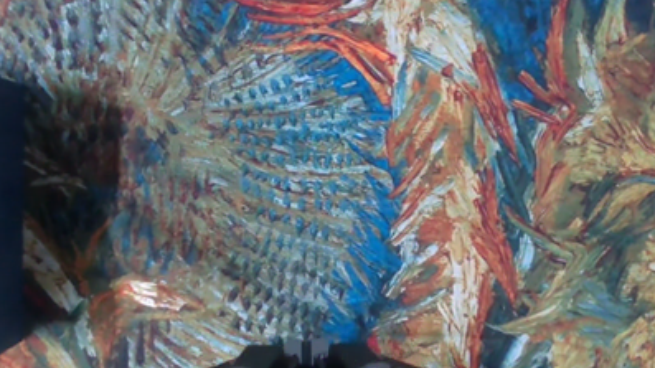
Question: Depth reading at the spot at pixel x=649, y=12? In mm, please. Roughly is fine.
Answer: 430

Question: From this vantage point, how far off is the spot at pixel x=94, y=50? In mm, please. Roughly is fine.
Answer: 424

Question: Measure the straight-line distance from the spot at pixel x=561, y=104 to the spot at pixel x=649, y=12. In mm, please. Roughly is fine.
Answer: 74

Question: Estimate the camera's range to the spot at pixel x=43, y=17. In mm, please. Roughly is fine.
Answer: 423

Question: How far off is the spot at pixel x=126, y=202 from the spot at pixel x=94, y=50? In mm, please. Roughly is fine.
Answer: 89

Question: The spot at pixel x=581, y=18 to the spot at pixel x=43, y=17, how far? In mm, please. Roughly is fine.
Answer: 309

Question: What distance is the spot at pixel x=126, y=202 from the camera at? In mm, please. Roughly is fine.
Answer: 425

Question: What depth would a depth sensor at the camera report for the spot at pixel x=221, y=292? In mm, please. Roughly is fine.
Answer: 423

